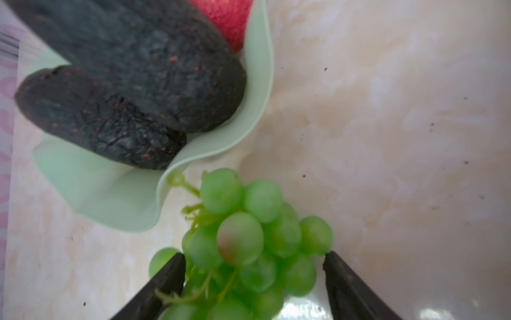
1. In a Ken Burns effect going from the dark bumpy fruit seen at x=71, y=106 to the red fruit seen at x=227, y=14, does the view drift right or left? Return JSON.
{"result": "right"}
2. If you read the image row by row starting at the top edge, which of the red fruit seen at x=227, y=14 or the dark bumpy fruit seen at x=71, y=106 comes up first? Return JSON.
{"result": "the red fruit"}
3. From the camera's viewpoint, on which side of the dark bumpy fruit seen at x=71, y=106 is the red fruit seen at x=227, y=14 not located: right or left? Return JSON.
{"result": "left"}
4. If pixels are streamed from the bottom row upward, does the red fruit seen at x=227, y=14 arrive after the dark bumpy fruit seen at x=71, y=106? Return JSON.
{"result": "yes"}
